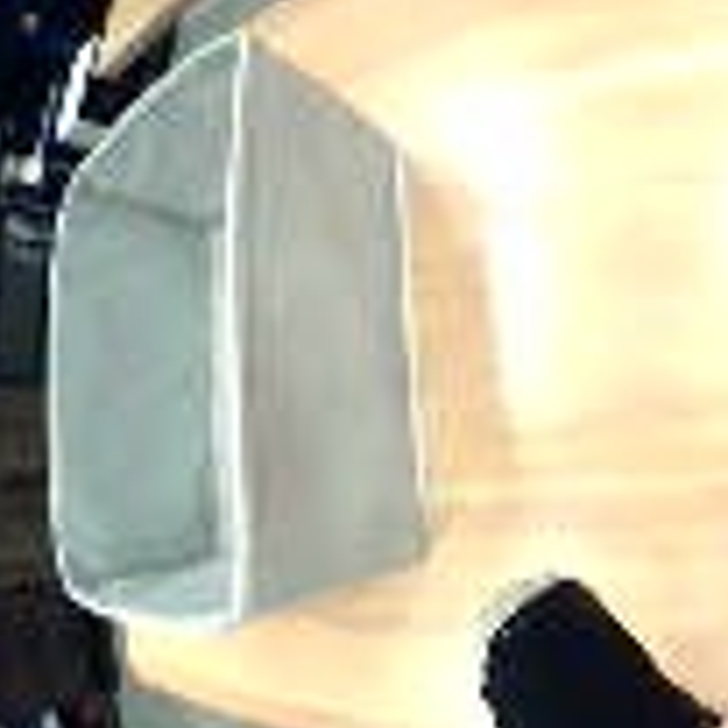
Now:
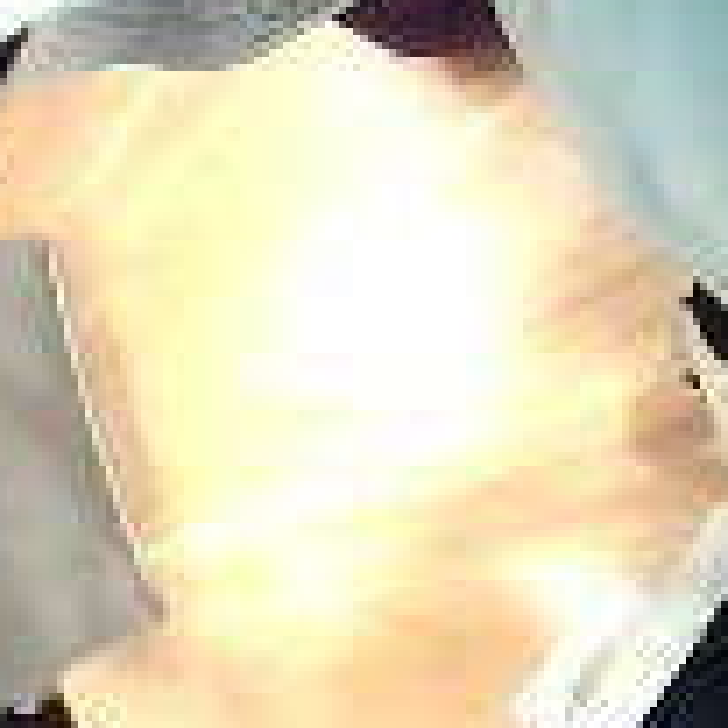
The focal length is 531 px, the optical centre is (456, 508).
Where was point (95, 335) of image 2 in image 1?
[448, 265]
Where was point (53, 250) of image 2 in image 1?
[405, 158]
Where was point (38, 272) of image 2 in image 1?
[389, 169]
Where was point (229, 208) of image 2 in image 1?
[717, 219]
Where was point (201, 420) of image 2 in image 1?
[608, 381]
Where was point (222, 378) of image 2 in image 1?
[658, 352]
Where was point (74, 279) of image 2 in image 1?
[434, 198]
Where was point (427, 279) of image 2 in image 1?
out of view
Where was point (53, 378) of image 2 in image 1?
[392, 281]
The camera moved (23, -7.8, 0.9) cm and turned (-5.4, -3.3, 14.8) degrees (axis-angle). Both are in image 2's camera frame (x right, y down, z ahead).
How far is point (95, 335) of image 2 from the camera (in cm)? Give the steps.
In image 1: (448, 265)
Lens distortion: too large to triangulate
Depth by eye ≈ 32.6 cm
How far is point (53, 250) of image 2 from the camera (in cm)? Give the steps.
In image 1: (405, 158)
Lens distortion: too large to triangulate
Depth by eye ≈ 33.5 cm
